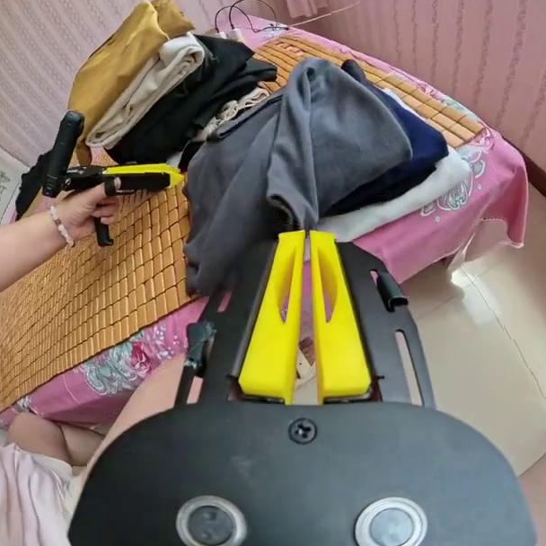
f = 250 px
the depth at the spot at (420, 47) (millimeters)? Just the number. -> 772
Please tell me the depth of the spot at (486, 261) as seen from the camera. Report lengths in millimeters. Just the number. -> 702
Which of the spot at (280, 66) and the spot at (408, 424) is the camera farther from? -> spot at (280, 66)
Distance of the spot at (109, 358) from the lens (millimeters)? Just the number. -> 422
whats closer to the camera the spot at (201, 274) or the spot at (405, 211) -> spot at (405, 211)
